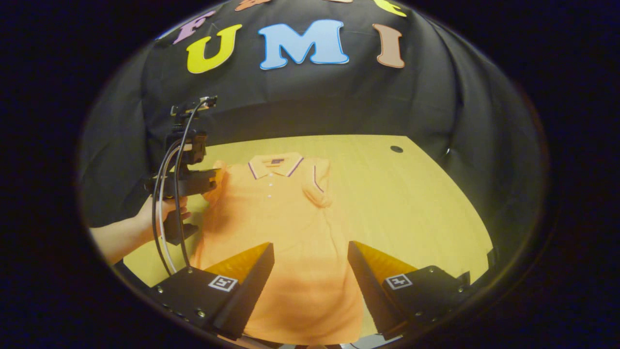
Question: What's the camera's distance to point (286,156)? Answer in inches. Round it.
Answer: About 18 inches.

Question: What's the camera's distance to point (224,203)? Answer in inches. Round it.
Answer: About 12 inches.

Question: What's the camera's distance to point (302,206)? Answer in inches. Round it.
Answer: About 12 inches.

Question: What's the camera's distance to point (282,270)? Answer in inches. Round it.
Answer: About 8 inches.

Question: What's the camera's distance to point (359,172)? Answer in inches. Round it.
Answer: About 16 inches.

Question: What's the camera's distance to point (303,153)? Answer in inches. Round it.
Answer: About 20 inches.

